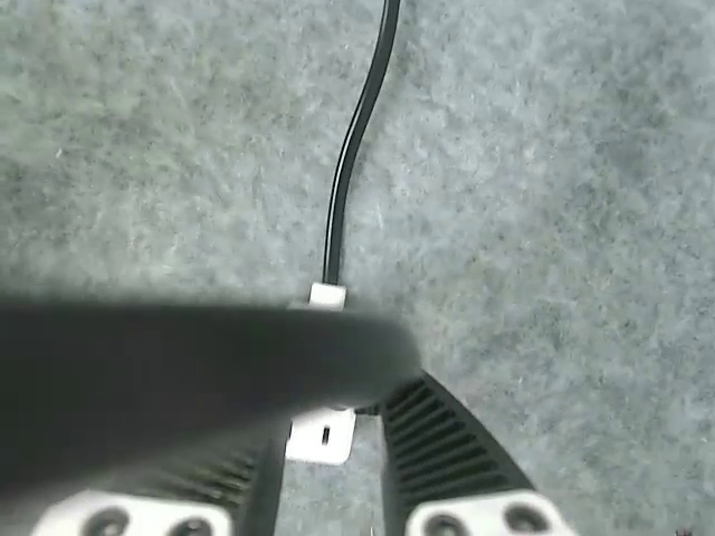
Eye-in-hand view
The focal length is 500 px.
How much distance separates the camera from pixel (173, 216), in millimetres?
169
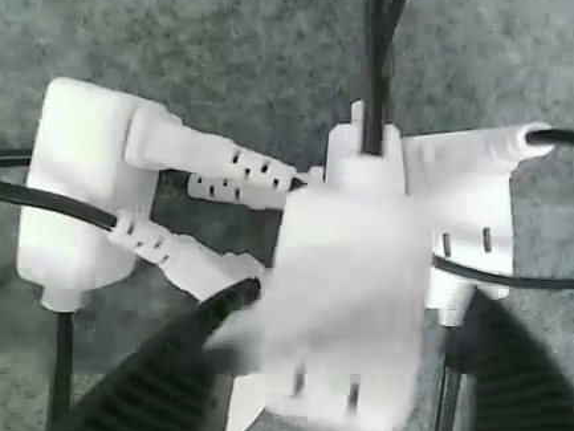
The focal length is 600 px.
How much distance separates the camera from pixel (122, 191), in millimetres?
155
